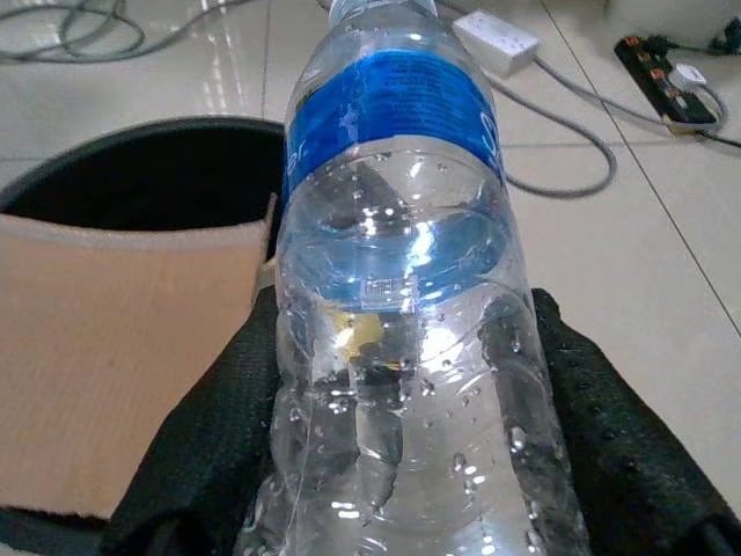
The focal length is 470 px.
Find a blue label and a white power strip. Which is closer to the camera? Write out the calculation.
Blue label: at (391, 93), depth ≈ 8.6 cm
White power strip: at (503, 49), depth ≈ 78.8 cm
Compare the depths: 8.6 < 78.8
Closer to the camera: blue label
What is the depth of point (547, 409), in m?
0.066
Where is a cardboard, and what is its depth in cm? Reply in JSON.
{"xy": [117, 319], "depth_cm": 22.9}
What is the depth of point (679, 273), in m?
0.587
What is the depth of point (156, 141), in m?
0.305
